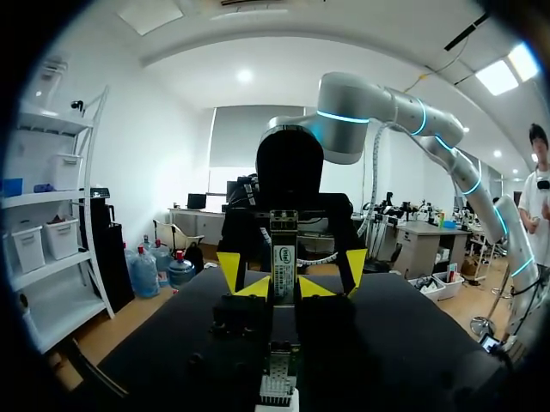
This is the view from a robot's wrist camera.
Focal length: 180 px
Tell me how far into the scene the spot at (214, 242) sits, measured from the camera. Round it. 119in
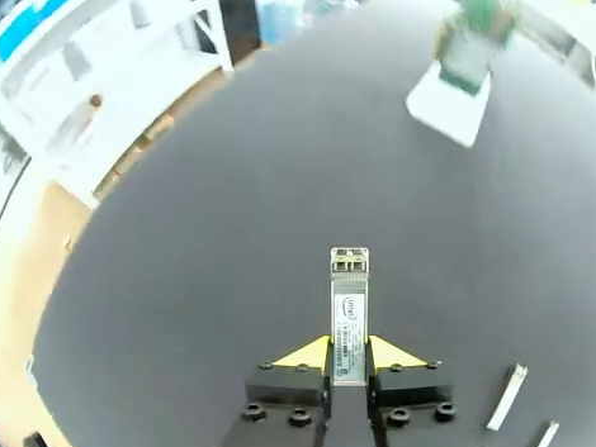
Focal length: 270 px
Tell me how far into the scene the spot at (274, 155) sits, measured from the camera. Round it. 10in
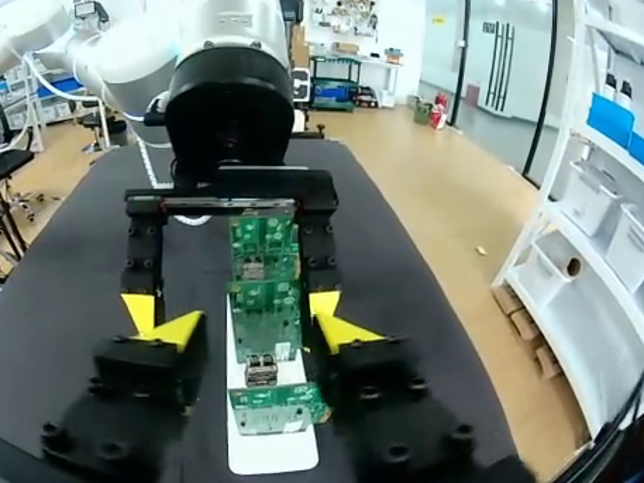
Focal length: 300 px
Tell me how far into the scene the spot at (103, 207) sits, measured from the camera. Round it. 18in
